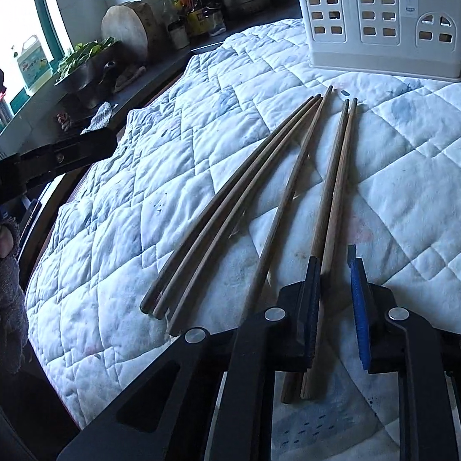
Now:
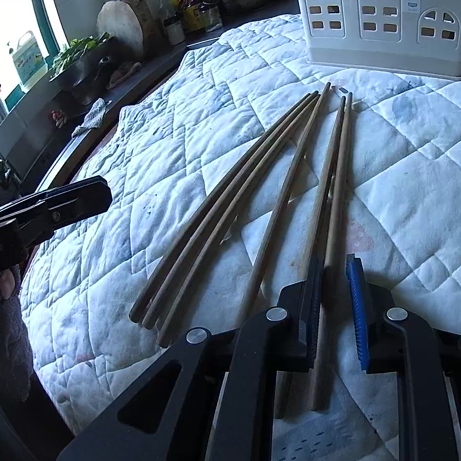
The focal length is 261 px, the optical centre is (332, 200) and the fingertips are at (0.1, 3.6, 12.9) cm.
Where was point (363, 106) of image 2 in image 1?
[364, 108]
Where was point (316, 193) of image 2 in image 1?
[319, 190]
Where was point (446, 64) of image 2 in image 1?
[443, 66]
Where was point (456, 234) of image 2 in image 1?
[451, 227]
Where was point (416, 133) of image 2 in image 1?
[414, 133]
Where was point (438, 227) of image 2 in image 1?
[433, 221]
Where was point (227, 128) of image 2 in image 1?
[234, 130]
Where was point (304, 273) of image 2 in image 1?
[305, 268]
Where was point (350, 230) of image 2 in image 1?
[351, 223]
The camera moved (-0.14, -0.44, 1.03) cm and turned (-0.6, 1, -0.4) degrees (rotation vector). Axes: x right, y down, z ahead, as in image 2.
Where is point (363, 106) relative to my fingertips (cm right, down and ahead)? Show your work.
In image 1: (364, 108)
Lens distortion: small
Corrected for the turn = (364, 108) rotated by (0.6, -1, 0.4) degrees = (360, 105)
Shift in x = 360 - 363 = -3 px, too small to triangulate
Estimated depth ~ 22.2 cm
Right of the camera ~ 2.8 cm
Down from the camera ~ -8.5 cm
Offset = (right, down, depth) - fingertips = (2.8, -8.5, 22.2) - (0.1, 3.6, 12.9) = (2.7, -12.1, 9.3) cm
Between the fingers? no
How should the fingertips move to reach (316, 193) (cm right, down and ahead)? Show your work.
In image 1: (319, 190)
Lens distortion: small
Corrected for the turn = (319, 190) rotated by (0.6, -1, 0.4) degrees = (315, 187)
Shift in y = 187 - 193 = -6 px, too small to triangulate
Estimated depth ~ 16.6 cm
Right of the camera = (x - centre x) * depth / focal length = (316 - 332) * 16.6 / 261 = -1.0 cm
Down from the camera = (y - centre y) * depth / focal length = (193 - 200) * 16.6 / 261 = -0.4 cm
Offset = (right, down, depth) - fingertips = (-1.0, -0.4, 16.6) - (0.1, 3.6, 12.9) = (-1.1, -4.0, 3.7) cm
Between the fingers? no
